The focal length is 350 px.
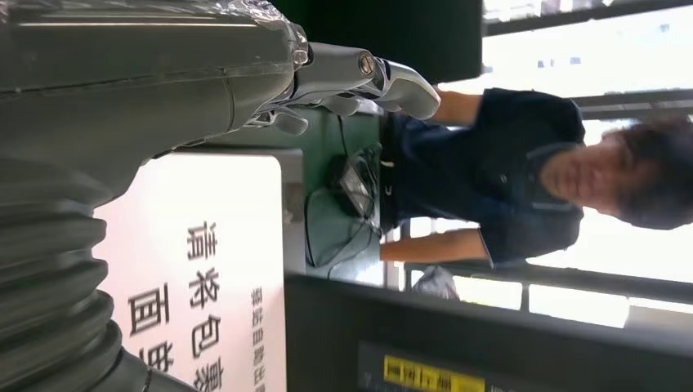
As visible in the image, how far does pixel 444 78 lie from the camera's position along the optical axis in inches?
13.19
